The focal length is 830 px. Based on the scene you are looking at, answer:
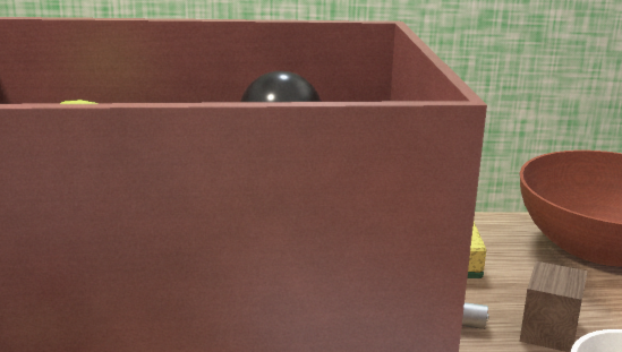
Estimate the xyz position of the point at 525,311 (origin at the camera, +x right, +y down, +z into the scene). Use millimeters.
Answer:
(158, 101, 606)

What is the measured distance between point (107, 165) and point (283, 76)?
16.8cm

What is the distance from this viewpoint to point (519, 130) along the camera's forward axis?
3.776 ft

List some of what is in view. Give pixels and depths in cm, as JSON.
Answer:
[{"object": "bowl", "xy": [616, 199], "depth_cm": 81.3}, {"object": "block", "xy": [553, 306], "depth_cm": 59.6}]

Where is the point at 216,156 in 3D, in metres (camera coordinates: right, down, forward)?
(-0.047, -0.010, 0.421)

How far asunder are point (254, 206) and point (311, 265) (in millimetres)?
47

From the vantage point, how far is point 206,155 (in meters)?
0.42

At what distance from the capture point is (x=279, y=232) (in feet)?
1.45

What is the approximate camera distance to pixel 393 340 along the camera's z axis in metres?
0.48

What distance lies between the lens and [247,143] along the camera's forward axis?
42.0 cm

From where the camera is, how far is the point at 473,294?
679 mm

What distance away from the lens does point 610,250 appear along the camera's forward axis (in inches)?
26.93

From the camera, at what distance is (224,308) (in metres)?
0.46
